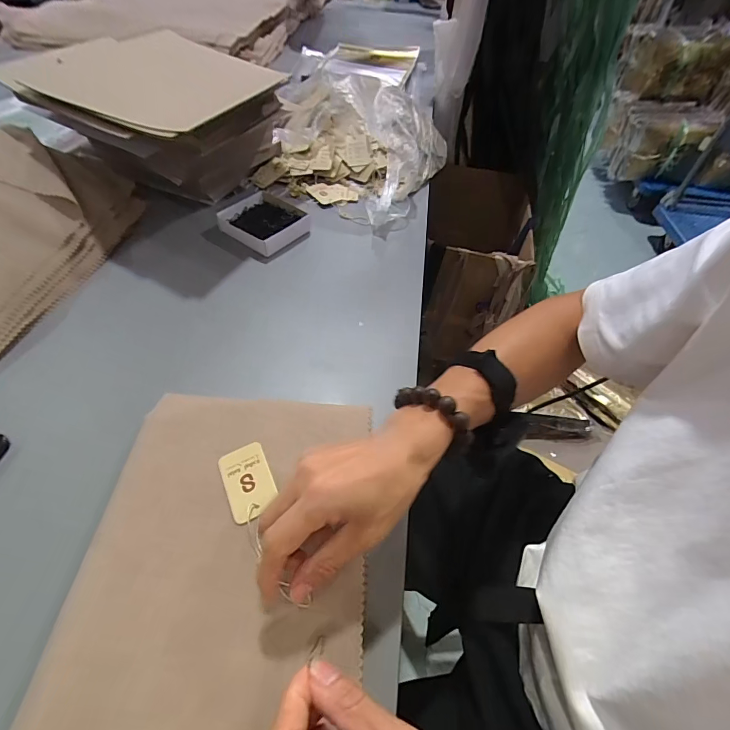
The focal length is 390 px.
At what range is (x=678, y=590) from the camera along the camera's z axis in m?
0.25

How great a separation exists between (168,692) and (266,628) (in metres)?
0.07

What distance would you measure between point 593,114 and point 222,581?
1277 millimetres

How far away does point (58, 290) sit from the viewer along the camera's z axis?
0.49m

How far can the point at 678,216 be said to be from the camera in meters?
1.75

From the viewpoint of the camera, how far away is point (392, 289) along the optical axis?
60.9 cm

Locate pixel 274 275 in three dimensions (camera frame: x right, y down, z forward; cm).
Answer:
(-12.8, -12.5, 55.2)

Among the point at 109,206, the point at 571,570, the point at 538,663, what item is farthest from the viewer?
the point at 109,206

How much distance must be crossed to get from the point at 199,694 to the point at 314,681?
0.10 metres

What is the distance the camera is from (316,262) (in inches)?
22.72

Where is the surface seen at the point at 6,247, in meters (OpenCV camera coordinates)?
(-0.425, -0.139, 0.466)

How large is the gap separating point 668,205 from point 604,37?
118.6 centimetres

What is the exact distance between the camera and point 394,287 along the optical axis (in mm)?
609

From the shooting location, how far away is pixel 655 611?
25.6 cm

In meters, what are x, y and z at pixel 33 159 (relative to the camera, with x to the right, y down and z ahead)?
(-0.441, -0.273, 0.523)

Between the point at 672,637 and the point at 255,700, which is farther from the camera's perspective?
the point at 255,700

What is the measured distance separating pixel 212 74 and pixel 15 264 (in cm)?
43.6

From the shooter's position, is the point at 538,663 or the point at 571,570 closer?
the point at 571,570

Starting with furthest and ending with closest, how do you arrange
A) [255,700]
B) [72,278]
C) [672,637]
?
[72,278]
[255,700]
[672,637]

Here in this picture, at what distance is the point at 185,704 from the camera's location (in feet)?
0.86

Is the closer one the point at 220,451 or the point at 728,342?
the point at 728,342

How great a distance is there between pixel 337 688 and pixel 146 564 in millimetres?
180

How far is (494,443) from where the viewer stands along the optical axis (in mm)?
340
